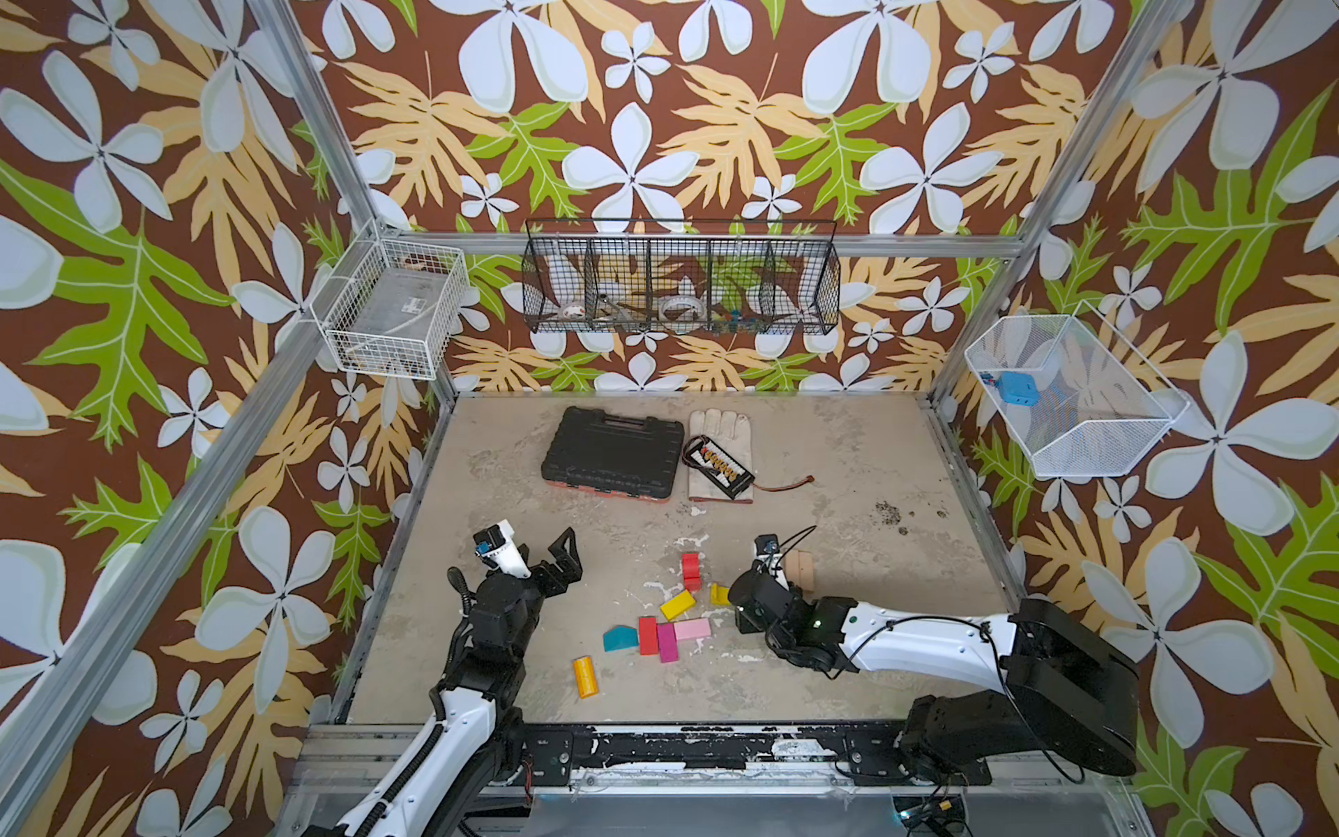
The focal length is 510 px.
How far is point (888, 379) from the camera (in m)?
1.24
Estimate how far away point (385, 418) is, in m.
1.00
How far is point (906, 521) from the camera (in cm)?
101.7
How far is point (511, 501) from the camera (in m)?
1.05
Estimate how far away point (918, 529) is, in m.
1.00
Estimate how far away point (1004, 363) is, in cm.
103.1
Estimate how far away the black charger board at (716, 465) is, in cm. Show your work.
Edge pixels: (686, 442), (746, 488)
Actual size ≈ 16.1 cm
Size in pixels = sqrt((746 - 686)^2 + (488 - 442)^2) = 76 px
Depth = focal length * actual size / size in pixels = 510 * 16.1 / 76 = 108.0 cm
